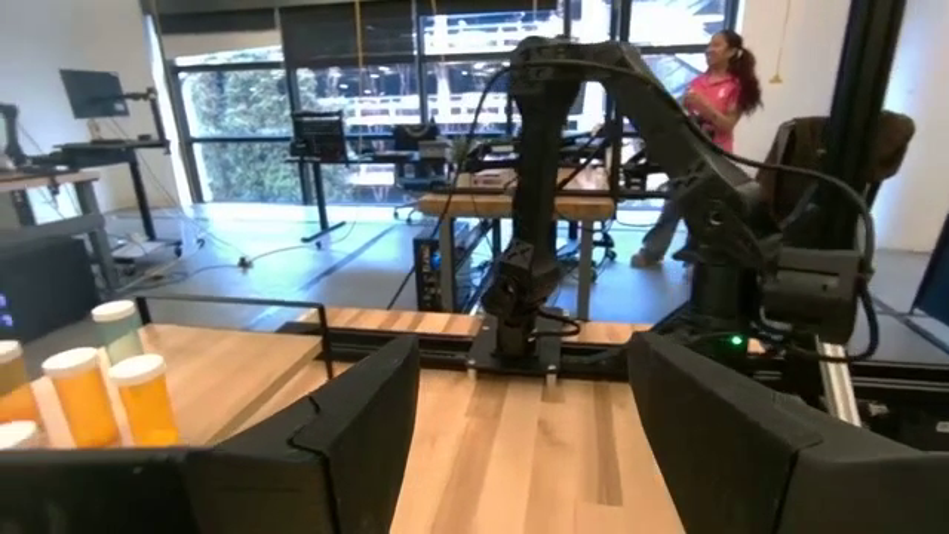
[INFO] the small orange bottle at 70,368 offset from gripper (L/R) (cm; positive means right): -26
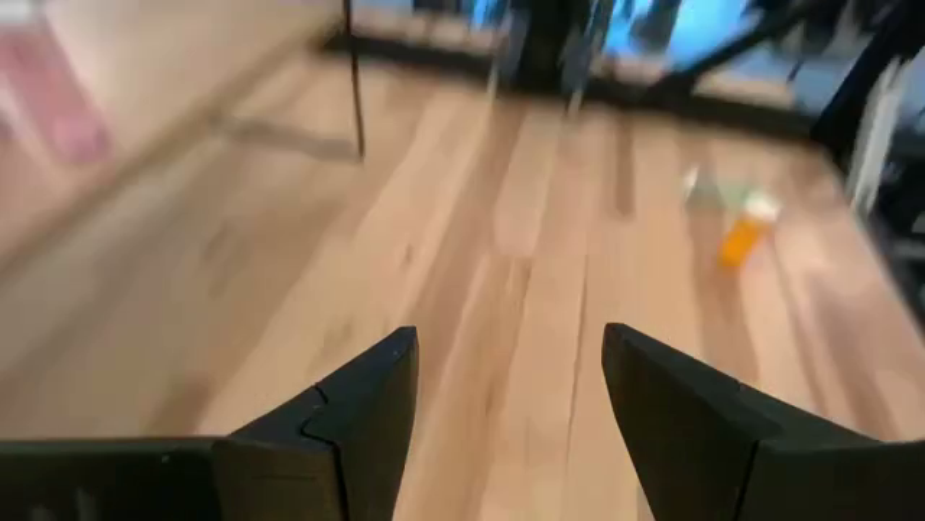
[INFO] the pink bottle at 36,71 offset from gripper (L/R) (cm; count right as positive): -20
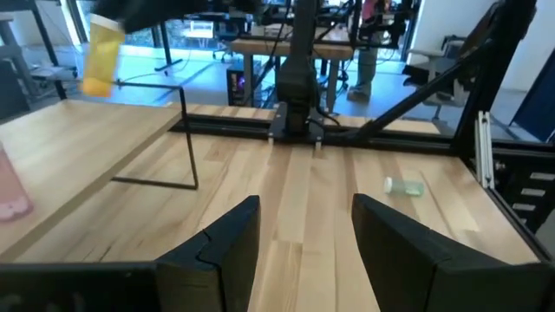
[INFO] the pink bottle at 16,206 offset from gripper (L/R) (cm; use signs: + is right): -22
